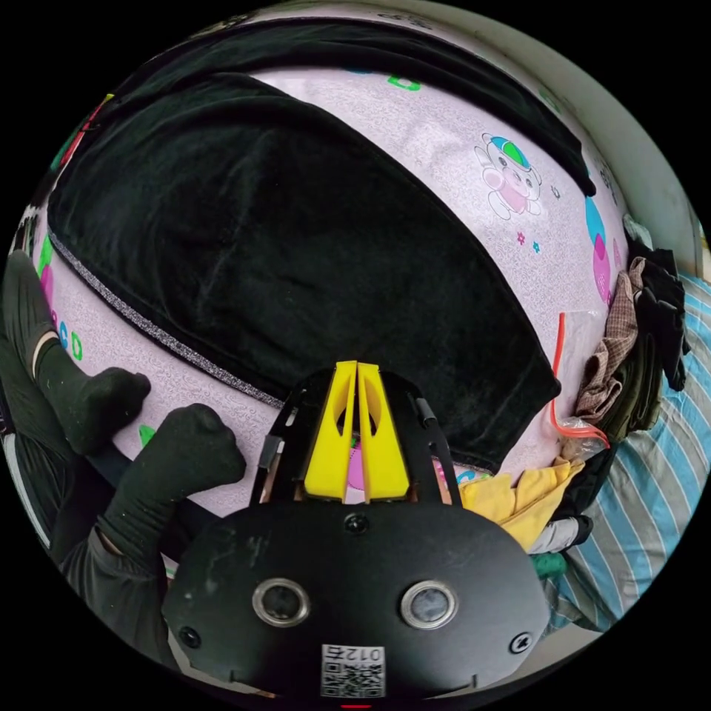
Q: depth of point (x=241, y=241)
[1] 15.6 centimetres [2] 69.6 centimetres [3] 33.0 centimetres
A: 1
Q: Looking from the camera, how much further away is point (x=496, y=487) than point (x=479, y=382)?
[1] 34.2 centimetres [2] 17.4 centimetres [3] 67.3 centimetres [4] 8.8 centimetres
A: 4
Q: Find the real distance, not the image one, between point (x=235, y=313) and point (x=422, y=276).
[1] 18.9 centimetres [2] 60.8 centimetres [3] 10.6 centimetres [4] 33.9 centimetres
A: 1
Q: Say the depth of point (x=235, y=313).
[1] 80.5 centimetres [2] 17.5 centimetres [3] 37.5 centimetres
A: 2
